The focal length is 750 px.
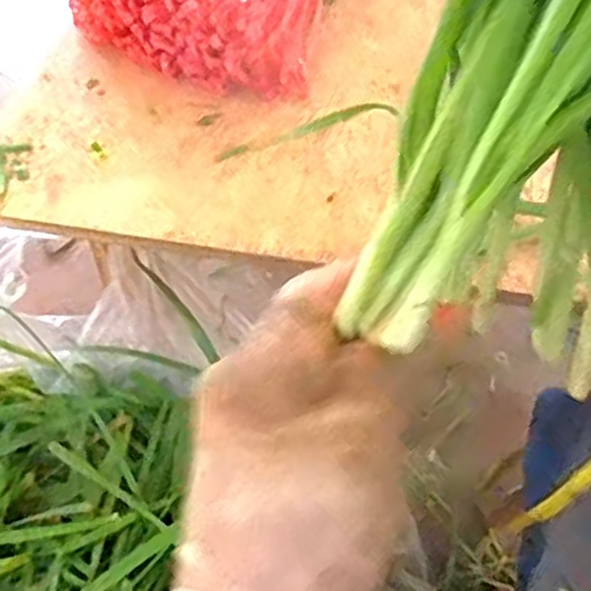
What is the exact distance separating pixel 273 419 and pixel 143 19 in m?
0.422

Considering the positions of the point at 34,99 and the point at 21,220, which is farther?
the point at 34,99

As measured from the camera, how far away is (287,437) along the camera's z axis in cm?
18.4

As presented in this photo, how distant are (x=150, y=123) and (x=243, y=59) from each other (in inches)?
3.14

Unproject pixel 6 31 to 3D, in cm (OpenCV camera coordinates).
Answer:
(-57.6, -52.6, 149.0)

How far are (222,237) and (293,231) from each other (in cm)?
4.4

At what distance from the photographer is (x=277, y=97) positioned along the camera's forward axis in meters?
0.526

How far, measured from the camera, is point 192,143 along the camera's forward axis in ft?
1.681

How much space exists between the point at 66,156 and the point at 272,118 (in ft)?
0.468

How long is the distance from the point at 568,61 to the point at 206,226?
0.316 metres

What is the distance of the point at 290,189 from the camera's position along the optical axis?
47.2 centimetres

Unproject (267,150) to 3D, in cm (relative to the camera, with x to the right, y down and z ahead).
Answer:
(-1.9, -9.7, 49.9)

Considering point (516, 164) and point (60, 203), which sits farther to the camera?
point (60, 203)

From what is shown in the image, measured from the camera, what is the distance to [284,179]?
0.479 m

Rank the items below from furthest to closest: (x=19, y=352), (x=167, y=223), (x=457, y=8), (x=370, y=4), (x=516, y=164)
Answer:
(x=370, y=4)
(x=19, y=352)
(x=167, y=223)
(x=457, y=8)
(x=516, y=164)

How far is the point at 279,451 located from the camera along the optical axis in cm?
18.3

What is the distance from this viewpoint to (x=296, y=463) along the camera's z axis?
0.601ft

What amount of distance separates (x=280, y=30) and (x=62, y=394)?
0.295 meters

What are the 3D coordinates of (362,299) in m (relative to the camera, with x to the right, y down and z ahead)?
(0.018, 0.001, 0.204)

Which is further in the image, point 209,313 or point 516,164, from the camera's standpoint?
point 209,313

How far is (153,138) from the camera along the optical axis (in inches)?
20.45

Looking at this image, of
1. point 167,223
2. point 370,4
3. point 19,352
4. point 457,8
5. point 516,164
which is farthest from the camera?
point 370,4

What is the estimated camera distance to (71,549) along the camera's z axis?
1.563 feet
